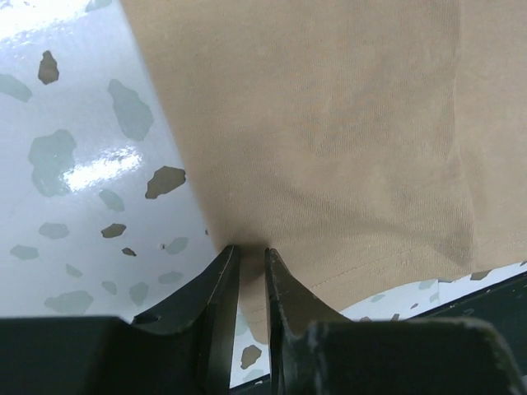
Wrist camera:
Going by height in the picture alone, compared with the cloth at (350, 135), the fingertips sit lower.
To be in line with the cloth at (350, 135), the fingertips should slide 4.4 cm to the right.
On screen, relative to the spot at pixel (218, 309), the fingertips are higher.
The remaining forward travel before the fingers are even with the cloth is 3.2 cm.
